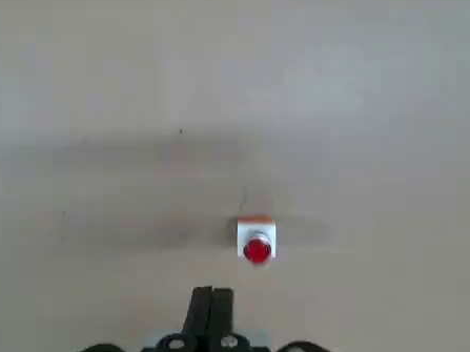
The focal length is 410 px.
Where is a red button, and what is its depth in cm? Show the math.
Position in the image: (257, 250)
Edge pixels: (248, 242), (266, 260)
Size in pixels = √((266 - 248)² + (260 - 242)²) = 25 px
True size ≈ 2.2 cm
Depth = focal length · true size / size in pixels = 410 · 2.2 / 25 = 36.1 cm
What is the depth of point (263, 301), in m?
0.438
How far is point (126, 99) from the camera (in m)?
0.420
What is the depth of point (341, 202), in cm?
42.4
